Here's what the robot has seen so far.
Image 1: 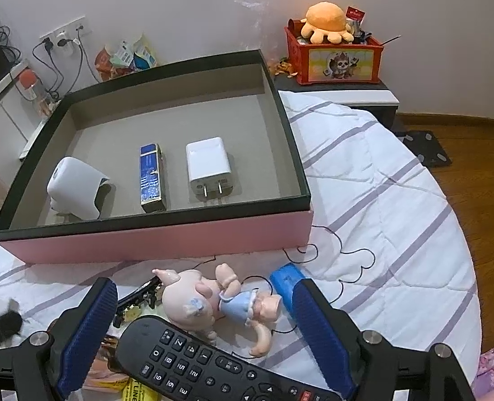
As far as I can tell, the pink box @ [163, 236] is 18.7 cm from the camera.
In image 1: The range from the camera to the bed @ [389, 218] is 21.5 cm.
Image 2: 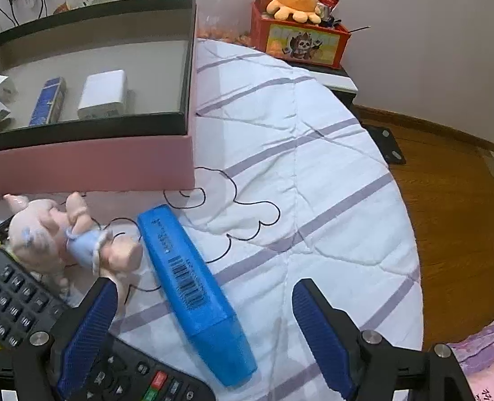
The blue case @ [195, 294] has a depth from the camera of 12.4 cm.
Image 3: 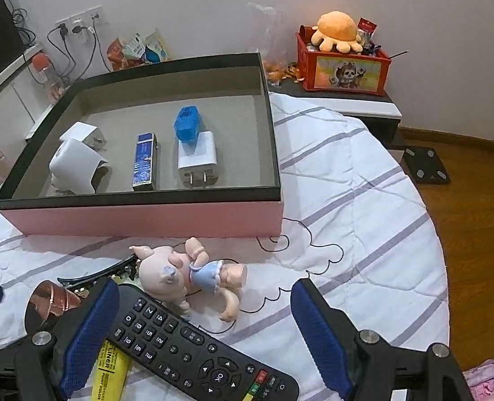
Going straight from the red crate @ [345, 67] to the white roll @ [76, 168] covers 92.7 cm.
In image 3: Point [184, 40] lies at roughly 98.3 cm from the camera.
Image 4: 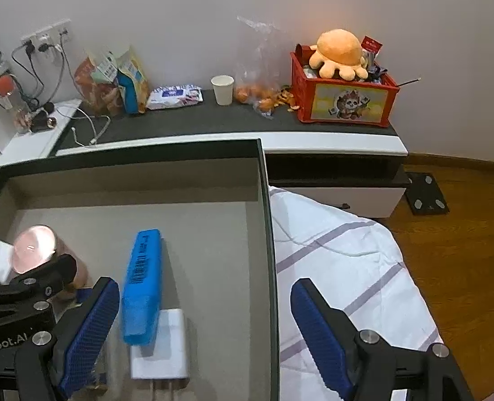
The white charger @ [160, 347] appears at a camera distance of 15.1 cm.
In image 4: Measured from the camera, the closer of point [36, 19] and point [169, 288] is point [169, 288].
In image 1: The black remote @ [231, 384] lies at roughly 13.8 cm from the camera.
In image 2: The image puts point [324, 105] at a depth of 23.6 cm.
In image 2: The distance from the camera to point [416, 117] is 143.7 cm.
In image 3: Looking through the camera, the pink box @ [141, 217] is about 21.0 cm away.
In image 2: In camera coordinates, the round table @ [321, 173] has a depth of 19.0 cm.
